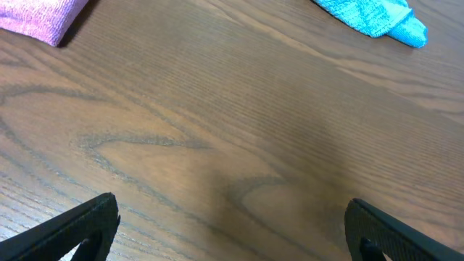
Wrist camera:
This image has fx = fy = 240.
required fingertip move to reach the cloth at pixel (38,18) (millimeters; positive means left and down and forward) ... [192, -75, 184]
